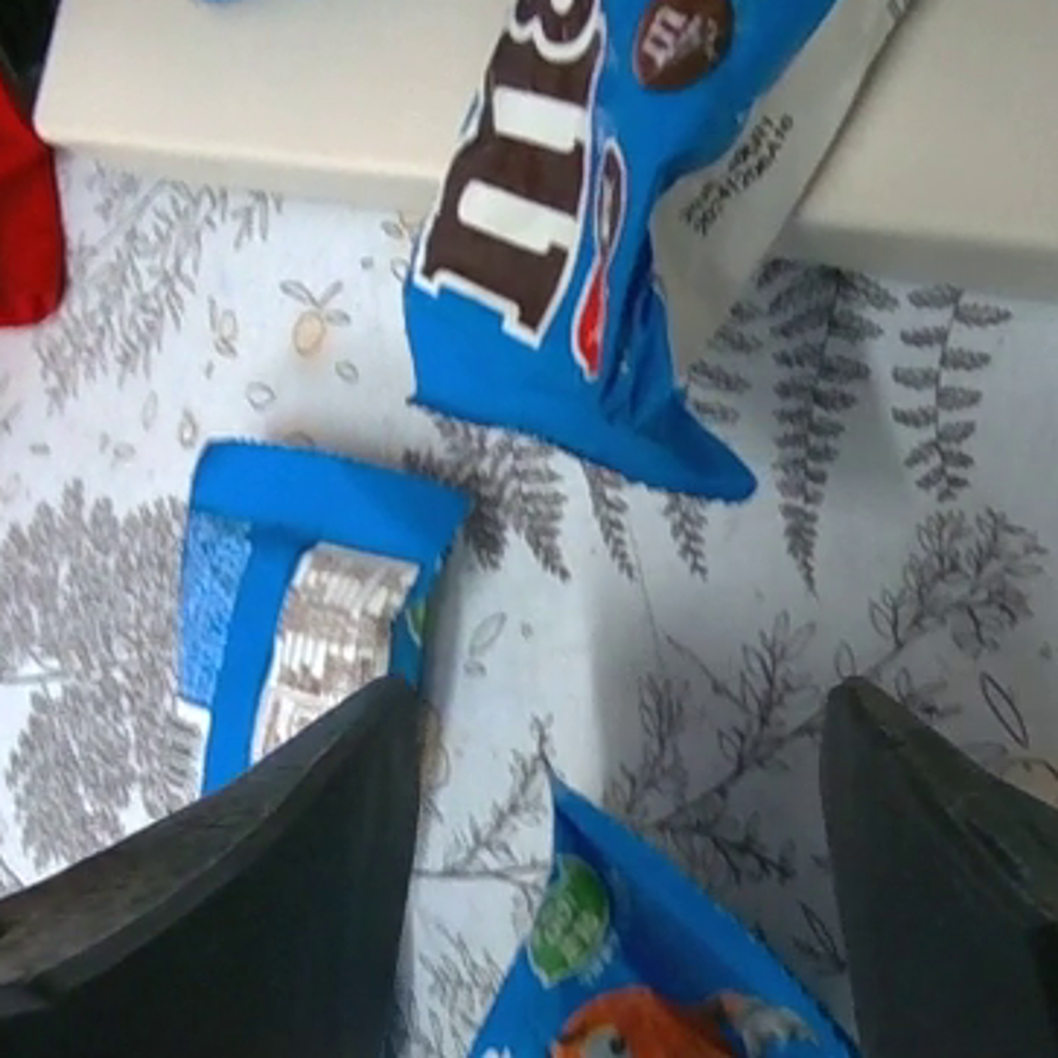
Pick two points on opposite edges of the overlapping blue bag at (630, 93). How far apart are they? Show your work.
Real span ≈ 4.1 cm
Opposite edges: (500, 44), (821, 165)
Apparent span = √((821 − 500)² + (165 − 44)²) = 343 px
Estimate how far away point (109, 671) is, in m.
0.273
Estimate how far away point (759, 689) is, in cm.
17.5
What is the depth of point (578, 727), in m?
0.193
